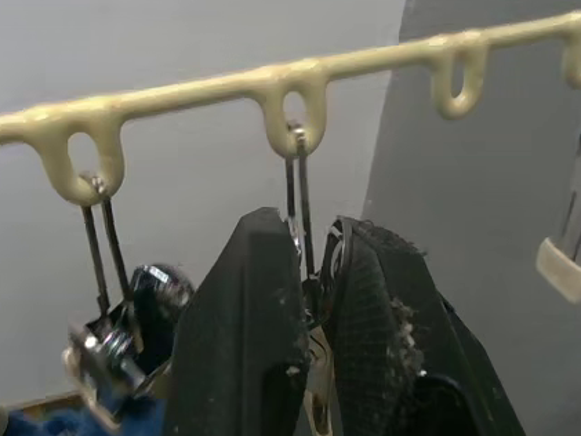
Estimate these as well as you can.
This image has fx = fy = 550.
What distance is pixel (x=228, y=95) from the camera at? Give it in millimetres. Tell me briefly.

114mm from the camera.

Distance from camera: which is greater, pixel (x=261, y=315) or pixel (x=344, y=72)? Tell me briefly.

Pixel (x=344, y=72) is more distant.

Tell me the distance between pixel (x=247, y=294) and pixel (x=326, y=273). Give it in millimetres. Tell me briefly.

Roughly 29mm.

